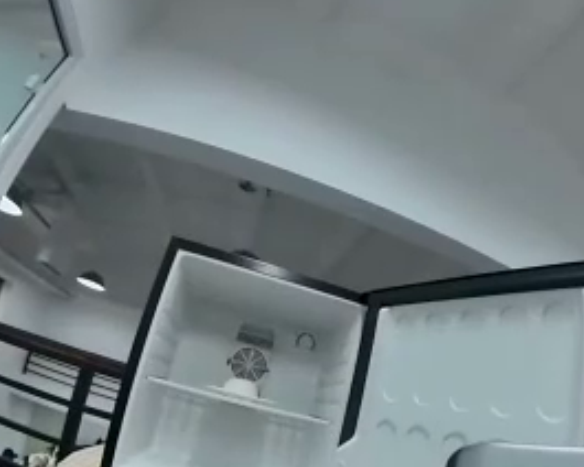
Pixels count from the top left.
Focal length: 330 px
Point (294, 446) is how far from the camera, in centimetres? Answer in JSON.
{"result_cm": 65.9}
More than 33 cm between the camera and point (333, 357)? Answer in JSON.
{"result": true}
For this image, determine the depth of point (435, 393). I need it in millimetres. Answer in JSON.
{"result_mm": 402}
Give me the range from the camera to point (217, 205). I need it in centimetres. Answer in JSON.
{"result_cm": 368.9}
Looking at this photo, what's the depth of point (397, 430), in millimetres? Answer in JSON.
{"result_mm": 414}
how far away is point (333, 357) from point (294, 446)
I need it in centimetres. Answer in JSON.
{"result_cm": 23.8}
